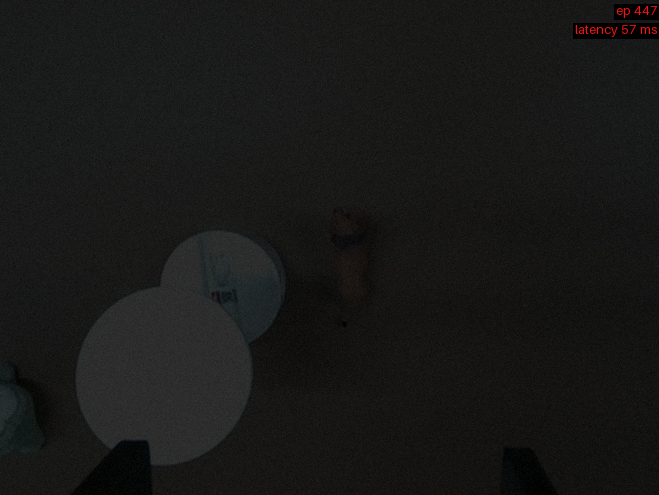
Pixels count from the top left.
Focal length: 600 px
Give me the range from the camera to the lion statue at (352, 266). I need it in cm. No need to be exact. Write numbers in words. Fifty-five centimetres.
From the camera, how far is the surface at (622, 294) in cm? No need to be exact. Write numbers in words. Fifty-nine centimetres.
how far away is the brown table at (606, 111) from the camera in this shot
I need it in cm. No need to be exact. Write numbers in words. Fifty-seven centimetres.
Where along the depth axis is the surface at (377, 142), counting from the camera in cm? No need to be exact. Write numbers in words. Fifty-eight centimetres.
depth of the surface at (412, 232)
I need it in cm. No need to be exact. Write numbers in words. Sixty centimetres.
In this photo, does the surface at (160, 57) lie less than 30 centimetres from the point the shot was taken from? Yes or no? No.
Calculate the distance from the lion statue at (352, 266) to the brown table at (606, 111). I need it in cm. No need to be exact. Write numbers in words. Twenty-nine centimetres.
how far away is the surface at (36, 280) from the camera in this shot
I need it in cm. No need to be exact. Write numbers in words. Sixty-three centimetres.
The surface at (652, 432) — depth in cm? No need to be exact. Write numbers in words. Sixty-two centimetres.
